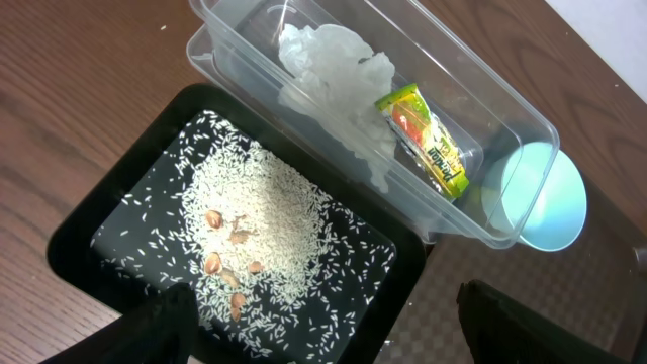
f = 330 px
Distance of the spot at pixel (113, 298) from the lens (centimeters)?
I'd estimate 26.0 centimeters.

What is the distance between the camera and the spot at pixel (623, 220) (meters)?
Roughly 0.454 meters.

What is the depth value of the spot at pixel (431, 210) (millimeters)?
I'd estimate 294 millimeters.

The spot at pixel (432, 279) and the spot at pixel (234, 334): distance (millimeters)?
About 211 millimeters.

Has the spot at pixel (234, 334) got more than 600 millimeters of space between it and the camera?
nope

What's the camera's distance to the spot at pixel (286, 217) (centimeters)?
32.2 centimeters, roughly.

